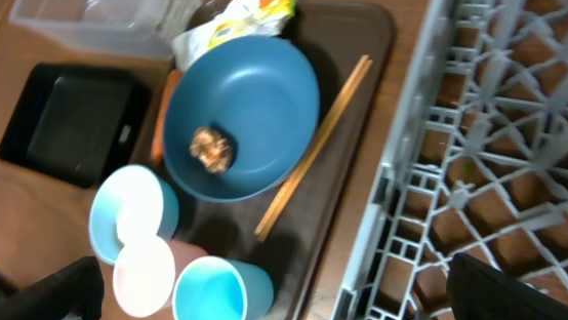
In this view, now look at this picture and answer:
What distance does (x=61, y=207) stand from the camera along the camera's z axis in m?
0.521

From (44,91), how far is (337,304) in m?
0.641

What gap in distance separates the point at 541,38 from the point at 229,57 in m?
0.332

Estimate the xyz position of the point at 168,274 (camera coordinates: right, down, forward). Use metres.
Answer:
(-0.110, 0.109, 0.315)

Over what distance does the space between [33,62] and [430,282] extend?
0.828 metres

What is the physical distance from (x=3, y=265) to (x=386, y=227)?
61.3 centimetres

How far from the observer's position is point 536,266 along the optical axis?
0.912 feet

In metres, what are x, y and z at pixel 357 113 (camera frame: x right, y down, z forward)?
(0.081, -0.052, 0.372)

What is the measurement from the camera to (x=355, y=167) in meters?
0.359

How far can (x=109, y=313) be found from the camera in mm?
434

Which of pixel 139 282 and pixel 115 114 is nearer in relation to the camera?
pixel 139 282

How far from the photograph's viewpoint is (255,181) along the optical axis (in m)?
0.393

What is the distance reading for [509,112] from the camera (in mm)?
311

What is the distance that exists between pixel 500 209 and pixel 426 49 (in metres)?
0.158

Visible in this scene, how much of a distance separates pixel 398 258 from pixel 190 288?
200 millimetres

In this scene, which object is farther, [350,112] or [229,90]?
[229,90]

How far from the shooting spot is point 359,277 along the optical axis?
0.246 metres

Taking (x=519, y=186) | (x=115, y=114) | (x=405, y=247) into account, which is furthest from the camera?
(x=115, y=114)

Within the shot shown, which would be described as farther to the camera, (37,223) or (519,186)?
(37,223)

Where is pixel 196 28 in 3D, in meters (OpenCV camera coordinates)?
(-0.130, -0.195, 0.489)

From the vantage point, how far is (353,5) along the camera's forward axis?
0.408m

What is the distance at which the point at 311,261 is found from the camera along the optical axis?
0.345 metres

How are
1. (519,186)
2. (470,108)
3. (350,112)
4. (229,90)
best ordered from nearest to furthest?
(519,186) < (470,108) < (350,112) < (229,90)
